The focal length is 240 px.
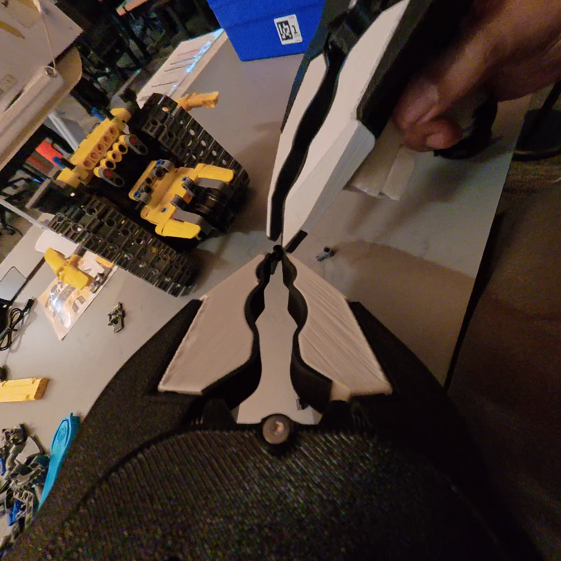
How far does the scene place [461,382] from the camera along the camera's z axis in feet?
0.438

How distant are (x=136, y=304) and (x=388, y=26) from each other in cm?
30.2

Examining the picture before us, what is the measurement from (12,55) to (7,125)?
0.290 ft

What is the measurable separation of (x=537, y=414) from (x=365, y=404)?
4.06 inches

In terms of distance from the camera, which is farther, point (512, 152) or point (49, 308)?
point (49, 308)

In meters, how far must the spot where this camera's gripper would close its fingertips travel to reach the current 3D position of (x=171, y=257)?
0.121

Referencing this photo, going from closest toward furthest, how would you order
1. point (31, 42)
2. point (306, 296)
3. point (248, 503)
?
point (248, 503), point (306, 296), point (31, 42)

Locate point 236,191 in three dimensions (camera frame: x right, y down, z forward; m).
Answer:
(-0.047, -0.095, 0.251)

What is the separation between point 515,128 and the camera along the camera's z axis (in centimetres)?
18.4

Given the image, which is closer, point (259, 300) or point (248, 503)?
point (248, 503)

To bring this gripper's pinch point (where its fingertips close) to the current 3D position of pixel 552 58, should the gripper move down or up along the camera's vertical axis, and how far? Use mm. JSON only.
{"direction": "up", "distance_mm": 88}

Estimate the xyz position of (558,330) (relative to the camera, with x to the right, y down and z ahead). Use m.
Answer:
(0.131, 0.023, 0.111)

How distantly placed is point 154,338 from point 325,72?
14.7 cm

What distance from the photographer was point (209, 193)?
6.86 inches

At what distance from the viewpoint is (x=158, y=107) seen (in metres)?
0.198

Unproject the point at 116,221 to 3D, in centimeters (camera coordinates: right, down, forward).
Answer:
(-13.3, -4.8, 19.0)

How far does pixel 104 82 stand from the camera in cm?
374.2

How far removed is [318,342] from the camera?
0.078 m

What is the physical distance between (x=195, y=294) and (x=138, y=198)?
0.100 m

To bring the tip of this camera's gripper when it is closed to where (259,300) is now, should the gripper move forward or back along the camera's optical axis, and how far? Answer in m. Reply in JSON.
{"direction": "back", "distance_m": 0.048}

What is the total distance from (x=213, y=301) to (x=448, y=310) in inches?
5.77

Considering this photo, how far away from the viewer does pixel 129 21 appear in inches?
133.38

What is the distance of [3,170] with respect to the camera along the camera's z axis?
115.2cm

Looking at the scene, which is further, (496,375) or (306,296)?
(496,375)

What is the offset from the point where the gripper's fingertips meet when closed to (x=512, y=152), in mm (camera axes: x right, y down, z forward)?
(174, -82, 24)

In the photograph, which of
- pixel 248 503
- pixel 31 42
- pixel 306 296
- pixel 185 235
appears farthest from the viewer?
pixel 31 42

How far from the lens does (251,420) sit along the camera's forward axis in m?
0.170
